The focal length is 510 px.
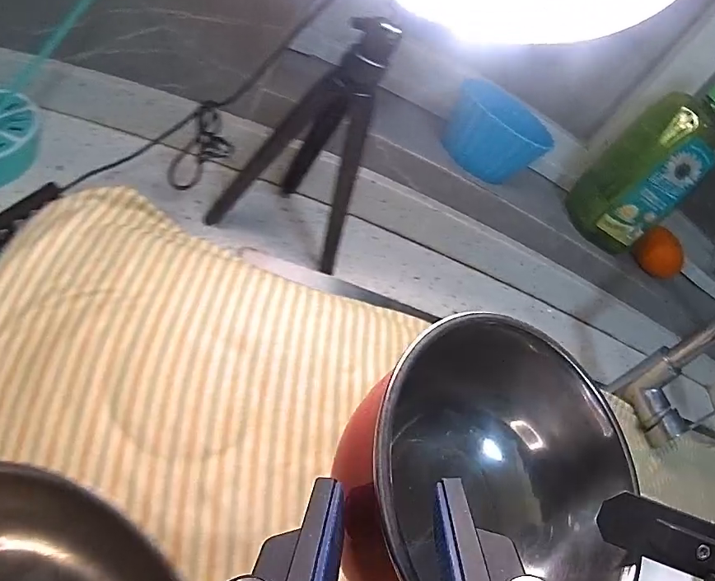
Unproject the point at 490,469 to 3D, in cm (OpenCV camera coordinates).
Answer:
(4.7, 6.3, 16.7)

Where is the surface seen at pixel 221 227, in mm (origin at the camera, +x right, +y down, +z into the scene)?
(-112, -54, 406)

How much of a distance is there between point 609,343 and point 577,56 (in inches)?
14.05

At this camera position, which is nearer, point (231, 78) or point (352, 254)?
point (231, 78)

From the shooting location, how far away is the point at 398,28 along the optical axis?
29.6 centimetres

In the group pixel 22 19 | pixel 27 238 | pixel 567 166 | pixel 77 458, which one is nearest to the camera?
pixel 77 458

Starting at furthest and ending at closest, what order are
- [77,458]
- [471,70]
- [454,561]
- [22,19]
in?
1. [471,70]
2. [22,19]
3. [77,458]
4. [454,561]

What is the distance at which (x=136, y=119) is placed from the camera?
41.8cm

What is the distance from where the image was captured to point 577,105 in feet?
1.78

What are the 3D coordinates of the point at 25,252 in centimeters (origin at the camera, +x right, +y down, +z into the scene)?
(-20.2, -3.0, 26.2)

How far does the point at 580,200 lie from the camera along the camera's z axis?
0.54m

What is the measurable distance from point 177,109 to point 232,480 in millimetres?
330

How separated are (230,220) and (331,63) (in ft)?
0.71

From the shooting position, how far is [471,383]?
0.17 meters

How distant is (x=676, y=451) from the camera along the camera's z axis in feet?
1.48

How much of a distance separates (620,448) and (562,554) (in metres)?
0.04

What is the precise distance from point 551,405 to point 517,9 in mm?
246

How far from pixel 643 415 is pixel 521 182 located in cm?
28.3

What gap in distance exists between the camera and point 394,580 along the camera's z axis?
0.318 ft

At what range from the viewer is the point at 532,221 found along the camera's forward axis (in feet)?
1.65

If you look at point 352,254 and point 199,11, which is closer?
point 199,11

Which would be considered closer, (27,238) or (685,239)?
(27,238)

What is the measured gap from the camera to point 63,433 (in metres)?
0.22
